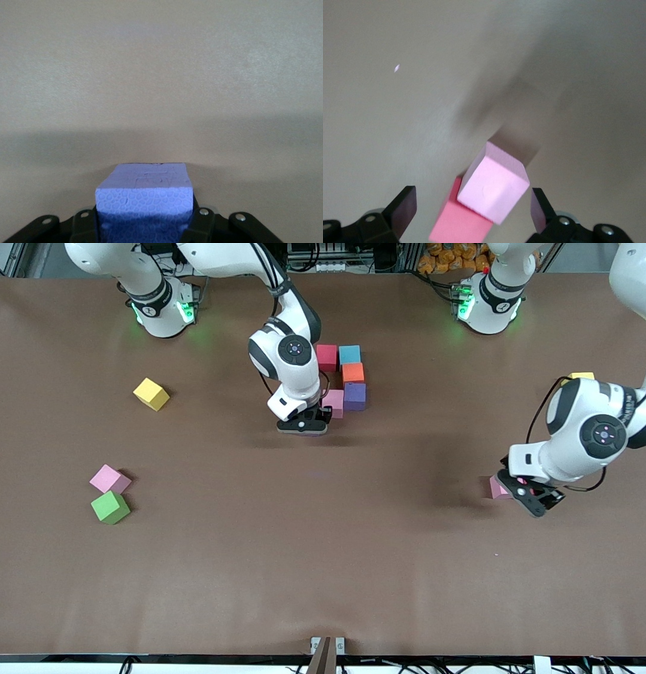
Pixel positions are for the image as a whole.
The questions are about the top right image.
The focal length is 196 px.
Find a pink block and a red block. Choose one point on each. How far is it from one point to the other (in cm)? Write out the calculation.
Pink block: pixel (494, 182), depth ≈ 21.7 cm
Red block: pixel (462, 223), depth ≈ 23.0 cm
Difference in the image plane ≈ 6.5 cm
Depth difference = 23.0 - 21.7 = 1.3 cm
Distance = sqrt(difference in the image plane^2 + depth difference^2) = sqrt(6.5^2 + 1.3^2) = 6.6 cm
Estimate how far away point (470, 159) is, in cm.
27.5
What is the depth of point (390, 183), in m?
0.287
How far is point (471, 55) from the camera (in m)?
0.245
